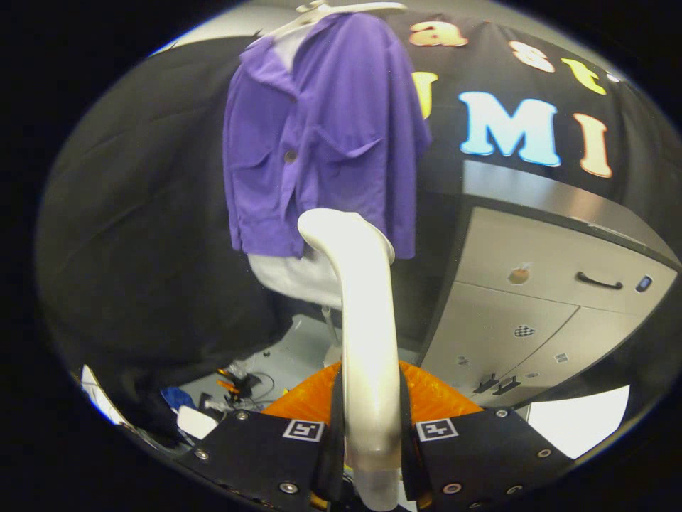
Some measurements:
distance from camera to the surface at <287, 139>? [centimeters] 30.6 centimetres
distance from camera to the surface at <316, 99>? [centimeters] 26.4 centimetres
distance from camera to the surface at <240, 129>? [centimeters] 34.6 centimetres
